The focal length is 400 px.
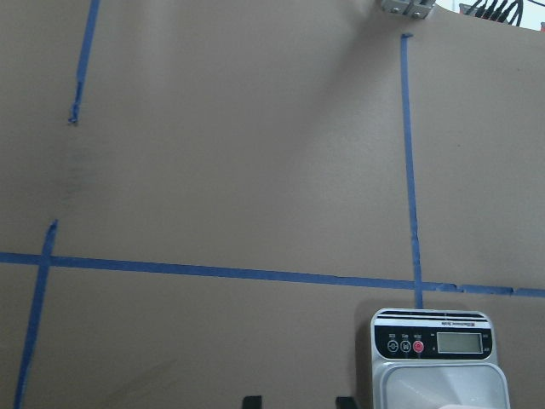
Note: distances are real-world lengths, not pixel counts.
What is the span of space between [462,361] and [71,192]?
1.481 ft

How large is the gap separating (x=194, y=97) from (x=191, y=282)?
212 millimetres

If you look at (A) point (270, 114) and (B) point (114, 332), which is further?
(A) point (270, 114)

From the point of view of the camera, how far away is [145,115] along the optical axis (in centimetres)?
44.5

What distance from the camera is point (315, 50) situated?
1.682 feet

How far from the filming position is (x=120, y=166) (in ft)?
1.39

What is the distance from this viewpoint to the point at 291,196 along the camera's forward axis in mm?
456

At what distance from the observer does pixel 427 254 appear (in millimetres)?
474

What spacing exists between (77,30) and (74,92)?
0.08m

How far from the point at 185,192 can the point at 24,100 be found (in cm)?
19.6

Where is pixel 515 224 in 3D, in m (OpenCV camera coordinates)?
(0.313, 0.023, 0.509)

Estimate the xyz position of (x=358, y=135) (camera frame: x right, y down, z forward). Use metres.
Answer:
(0.106, -0.090, 0.495)

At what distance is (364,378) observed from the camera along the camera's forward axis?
1.383ft

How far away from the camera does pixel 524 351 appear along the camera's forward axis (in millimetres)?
468

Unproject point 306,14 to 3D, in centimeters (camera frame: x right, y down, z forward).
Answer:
(4.5, -25.5, 52.4)

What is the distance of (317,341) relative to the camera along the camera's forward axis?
16.58 inches

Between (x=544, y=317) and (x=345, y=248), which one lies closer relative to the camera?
(x=345, y=248)

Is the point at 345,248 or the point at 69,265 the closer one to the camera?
the point at 69,265

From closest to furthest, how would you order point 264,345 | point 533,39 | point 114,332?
point 114,332 < point 264,345 < point 533,39

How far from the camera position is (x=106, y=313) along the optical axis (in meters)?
0.39

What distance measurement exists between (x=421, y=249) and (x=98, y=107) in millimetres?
404

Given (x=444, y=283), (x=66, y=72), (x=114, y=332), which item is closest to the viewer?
(x=114, y=332)

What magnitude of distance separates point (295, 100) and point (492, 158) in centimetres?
27.6
